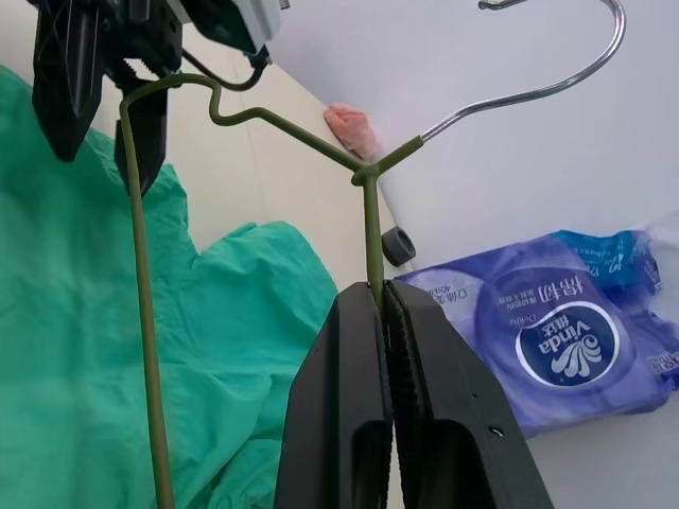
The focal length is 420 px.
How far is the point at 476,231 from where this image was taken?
0.740 m

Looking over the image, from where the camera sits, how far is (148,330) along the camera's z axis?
0.233m

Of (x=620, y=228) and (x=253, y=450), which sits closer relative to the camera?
(x=253, y=450)

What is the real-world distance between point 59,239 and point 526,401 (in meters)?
0.489

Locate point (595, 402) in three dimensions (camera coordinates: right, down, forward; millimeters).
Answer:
(297, 168, 474)

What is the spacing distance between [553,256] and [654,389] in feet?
0.626

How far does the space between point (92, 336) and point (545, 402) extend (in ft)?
1.551

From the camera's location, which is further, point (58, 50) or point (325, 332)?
point (58, 50)

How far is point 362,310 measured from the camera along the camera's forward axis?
0.081 m

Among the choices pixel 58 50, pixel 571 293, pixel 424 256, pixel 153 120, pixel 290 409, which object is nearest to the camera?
pixel 290 409

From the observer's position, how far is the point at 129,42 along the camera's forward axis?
0.688 feet

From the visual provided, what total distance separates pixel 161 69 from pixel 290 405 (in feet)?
0.767

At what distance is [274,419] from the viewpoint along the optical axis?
27.7 cm

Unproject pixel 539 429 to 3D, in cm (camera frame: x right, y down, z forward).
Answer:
(23.4, 20.0, 47.7)

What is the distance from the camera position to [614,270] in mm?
570

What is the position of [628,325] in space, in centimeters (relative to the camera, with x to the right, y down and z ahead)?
(38.1, 9.1, 54.0)

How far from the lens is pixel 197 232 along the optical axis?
0.362 m

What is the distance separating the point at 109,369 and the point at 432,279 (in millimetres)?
450

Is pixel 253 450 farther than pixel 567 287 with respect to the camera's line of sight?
No

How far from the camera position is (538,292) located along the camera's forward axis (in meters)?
0.548

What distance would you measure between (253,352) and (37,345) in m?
0.152

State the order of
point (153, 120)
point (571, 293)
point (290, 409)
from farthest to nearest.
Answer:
point (571, 293) > point (153, 120) > point (290, 409)

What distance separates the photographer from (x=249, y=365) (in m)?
0.302
